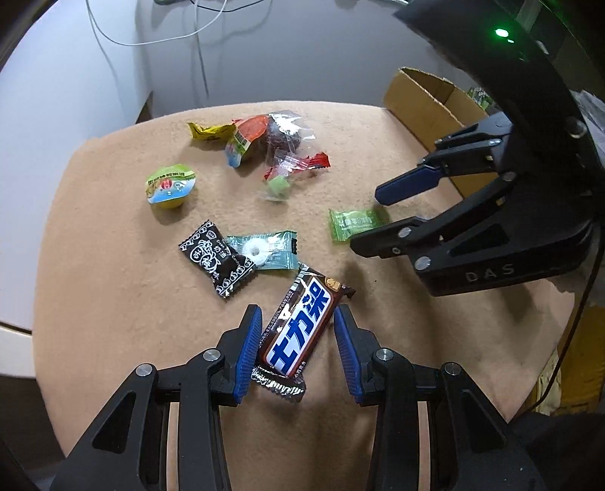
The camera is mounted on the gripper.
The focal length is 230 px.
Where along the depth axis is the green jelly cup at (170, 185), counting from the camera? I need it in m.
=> 0.139 m.
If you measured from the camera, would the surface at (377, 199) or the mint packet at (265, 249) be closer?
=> The mint packet at (265, 249).
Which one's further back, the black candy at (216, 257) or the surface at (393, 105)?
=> The surface at (393, 105).
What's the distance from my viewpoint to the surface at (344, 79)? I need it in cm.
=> 55.5 cm.
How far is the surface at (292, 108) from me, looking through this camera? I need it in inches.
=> 8.7 in.
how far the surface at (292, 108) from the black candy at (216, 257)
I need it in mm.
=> 185 mm.
